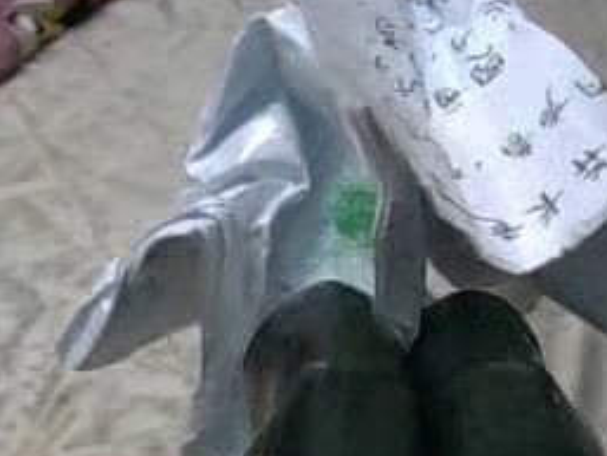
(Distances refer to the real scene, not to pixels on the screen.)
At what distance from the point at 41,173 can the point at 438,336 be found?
2.331 feet

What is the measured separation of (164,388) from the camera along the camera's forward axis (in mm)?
571

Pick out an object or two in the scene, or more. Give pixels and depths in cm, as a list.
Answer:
- wrapper [473,140]: 11.5 cm

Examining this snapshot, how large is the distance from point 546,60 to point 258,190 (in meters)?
0.040

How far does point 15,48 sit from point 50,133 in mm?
149

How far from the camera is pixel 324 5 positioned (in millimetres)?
132

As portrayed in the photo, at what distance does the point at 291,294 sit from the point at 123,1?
3.299ft

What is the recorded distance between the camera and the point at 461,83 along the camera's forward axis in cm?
12.1

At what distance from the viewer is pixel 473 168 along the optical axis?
11.2cm

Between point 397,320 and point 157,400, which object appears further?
point 157,400

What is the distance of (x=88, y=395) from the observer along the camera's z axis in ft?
1.857

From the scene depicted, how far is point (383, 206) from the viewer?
0.372 feet

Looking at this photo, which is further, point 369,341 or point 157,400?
point 157,400

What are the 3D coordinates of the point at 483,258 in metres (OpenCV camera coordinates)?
(0.020, 0.004, 0.106)

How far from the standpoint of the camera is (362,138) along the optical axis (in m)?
0.119

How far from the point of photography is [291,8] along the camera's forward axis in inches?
5.27

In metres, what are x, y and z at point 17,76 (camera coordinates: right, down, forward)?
(-0.268, -0.140, 0.914)

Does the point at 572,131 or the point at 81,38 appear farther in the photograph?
the point at 81,38
